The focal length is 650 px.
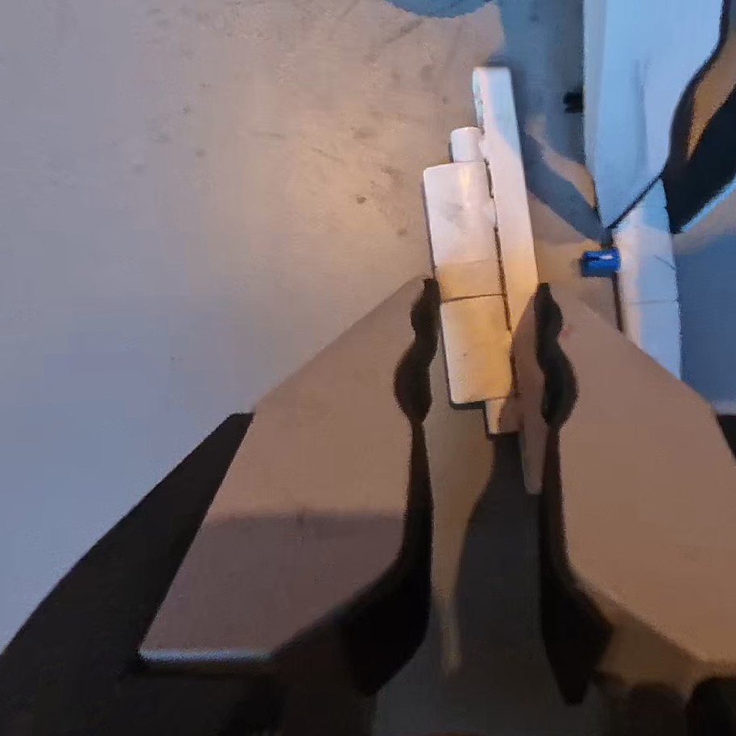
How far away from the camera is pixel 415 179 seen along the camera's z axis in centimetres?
15.7

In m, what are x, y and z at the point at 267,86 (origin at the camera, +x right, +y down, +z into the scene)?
(-0.022, -0.066, 0.157)

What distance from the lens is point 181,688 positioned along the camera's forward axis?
0.067m

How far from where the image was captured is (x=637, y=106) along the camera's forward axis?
0.118 m

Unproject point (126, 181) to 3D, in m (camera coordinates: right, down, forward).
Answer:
(-0.051, -0.042, 0.155)

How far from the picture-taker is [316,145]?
6.17 inches

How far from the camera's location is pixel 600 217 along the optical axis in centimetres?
15.8

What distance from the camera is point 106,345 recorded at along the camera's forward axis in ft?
0.506

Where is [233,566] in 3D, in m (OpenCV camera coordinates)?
(-0.014, 0.022, 0.077)

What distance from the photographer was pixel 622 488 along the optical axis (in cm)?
7.8

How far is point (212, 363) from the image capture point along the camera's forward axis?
0.155 metres

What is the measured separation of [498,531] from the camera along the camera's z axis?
0.508ft
